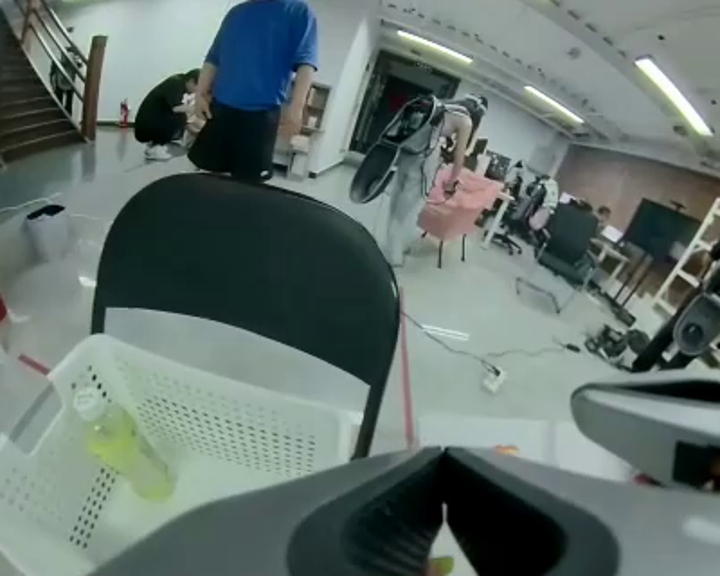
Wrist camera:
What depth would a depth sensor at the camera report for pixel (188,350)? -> ~1.05 meters
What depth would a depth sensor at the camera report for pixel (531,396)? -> ~1.15 meters
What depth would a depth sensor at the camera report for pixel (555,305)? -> ~2.29 meters
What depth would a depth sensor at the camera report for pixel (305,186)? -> ~3.45 meters
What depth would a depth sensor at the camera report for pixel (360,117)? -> ~5.43 meters
